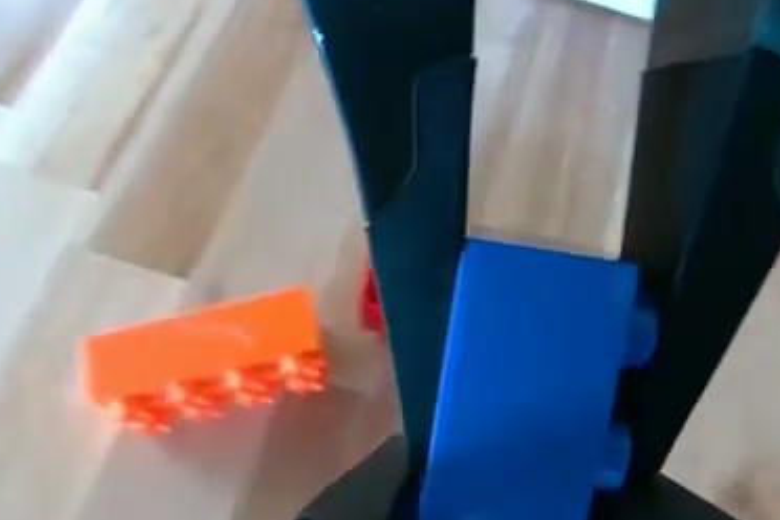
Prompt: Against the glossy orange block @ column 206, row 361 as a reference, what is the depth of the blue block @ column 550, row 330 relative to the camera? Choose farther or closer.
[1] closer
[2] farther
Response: [1] closer

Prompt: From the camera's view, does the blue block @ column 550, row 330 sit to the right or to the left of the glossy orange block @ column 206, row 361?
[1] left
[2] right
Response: [2] right

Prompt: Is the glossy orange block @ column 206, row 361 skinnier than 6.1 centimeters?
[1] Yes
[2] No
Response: [1] Yes

